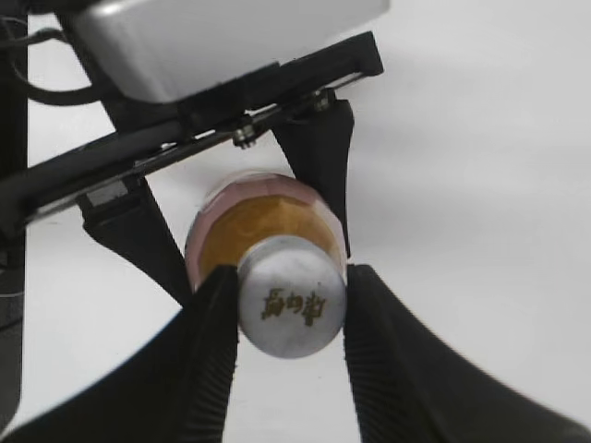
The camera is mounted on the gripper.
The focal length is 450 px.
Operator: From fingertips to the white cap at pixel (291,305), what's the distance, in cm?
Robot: 1.0
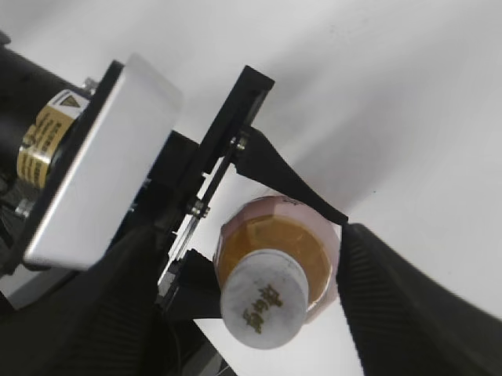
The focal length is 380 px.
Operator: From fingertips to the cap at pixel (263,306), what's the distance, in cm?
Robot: 2.0
